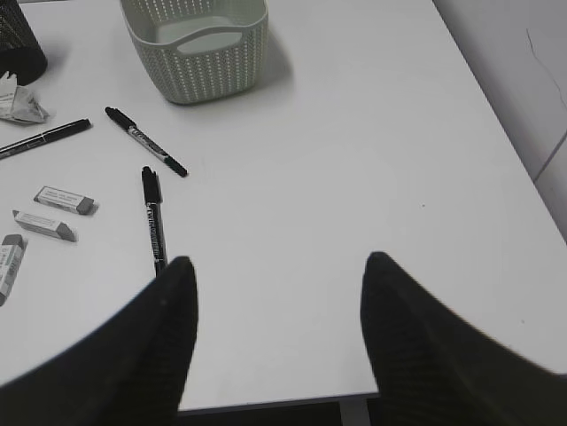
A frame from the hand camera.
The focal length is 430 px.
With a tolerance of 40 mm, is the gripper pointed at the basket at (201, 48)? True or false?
False

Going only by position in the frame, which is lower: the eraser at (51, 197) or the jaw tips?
The jaw tips

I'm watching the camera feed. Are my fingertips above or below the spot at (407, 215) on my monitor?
Below

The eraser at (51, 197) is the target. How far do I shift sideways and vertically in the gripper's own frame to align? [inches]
Left by 8.5 in and down by 4.0 in

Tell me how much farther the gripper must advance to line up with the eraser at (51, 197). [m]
0.291 m

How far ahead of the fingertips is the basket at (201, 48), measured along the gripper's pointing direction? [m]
0.423 m

